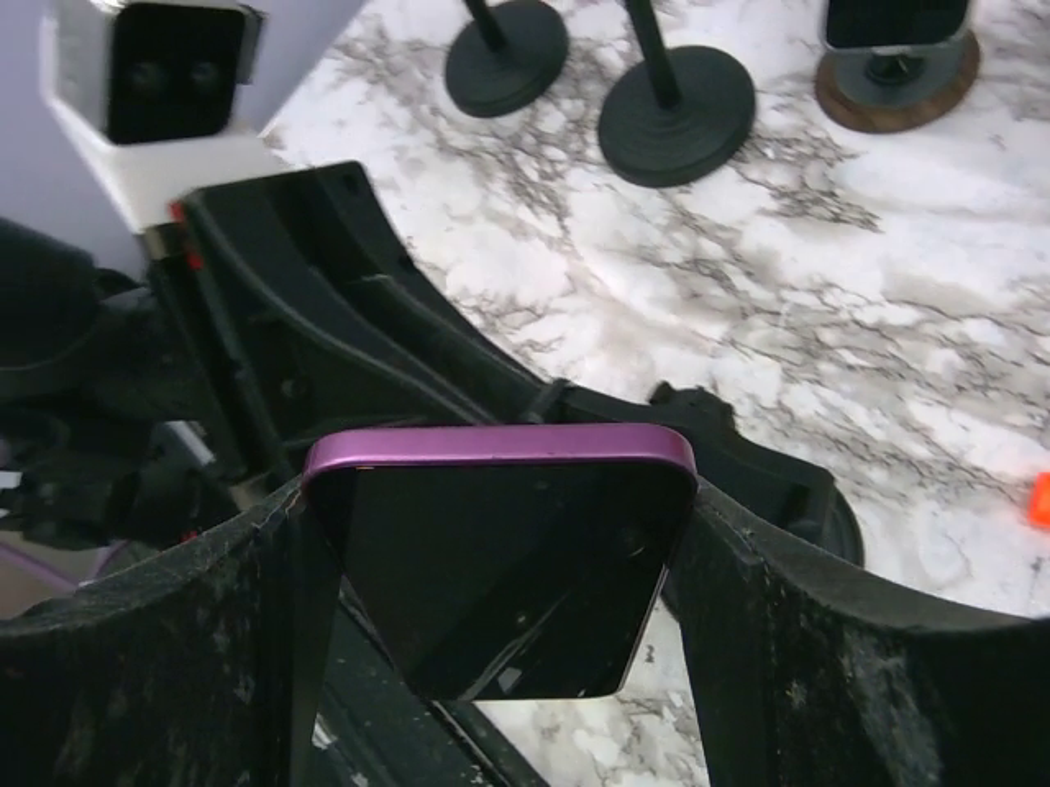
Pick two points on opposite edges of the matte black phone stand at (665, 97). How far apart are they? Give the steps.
Real size ≈ 10.7 cm
Endpoints: (613, 86), (754, 117)
Apparent size = √((754 − 613)² + (117 − 86)²) = 144 px
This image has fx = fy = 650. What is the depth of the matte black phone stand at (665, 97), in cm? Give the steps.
Distance from the camera = focal length × real size ÷ apparent size = 650 × 10.7 ÷ 144 = 48.3 cm
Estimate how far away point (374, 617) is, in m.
0.15
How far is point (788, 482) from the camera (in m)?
0.16
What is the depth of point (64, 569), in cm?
55.3
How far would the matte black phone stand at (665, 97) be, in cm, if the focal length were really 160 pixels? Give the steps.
Distance from the camera = focal length × real size ÷ apparent size = 160 × 10.7 ÷ 144 = 11.9 cm
